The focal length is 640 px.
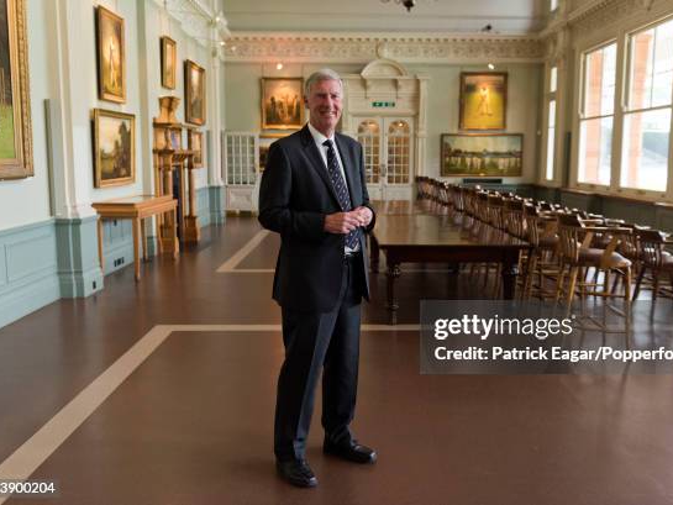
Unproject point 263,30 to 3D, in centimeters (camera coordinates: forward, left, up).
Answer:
(1834, 208, 635)

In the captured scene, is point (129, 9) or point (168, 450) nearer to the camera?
point (168, 450)

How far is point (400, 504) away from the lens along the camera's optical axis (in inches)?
120

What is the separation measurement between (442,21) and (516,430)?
649 inches

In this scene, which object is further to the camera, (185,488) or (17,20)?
(17,20)

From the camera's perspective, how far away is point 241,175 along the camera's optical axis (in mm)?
18494

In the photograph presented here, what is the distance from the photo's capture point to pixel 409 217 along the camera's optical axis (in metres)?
9.29

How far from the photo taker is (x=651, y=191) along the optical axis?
37.8ft

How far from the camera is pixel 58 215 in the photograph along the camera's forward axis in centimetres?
766

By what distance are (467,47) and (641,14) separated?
263 inches

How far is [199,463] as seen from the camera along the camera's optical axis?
349cm

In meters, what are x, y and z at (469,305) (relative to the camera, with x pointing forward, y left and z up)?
(6.43, -1.35, -0.54)

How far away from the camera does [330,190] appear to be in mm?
3162

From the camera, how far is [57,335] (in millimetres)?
6077

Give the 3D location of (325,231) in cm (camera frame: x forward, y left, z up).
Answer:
(302, 5, 10)

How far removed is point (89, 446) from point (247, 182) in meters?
15.2

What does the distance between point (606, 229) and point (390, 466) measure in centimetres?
373

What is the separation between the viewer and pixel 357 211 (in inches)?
119

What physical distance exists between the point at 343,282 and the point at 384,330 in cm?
314

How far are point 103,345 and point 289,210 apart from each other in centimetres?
340

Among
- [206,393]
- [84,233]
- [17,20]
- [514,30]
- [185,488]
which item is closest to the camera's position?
[185,488]

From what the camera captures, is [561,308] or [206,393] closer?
[206,393]

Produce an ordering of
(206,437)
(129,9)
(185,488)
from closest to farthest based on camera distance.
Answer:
(185,488) → (206,437) → (129,9)
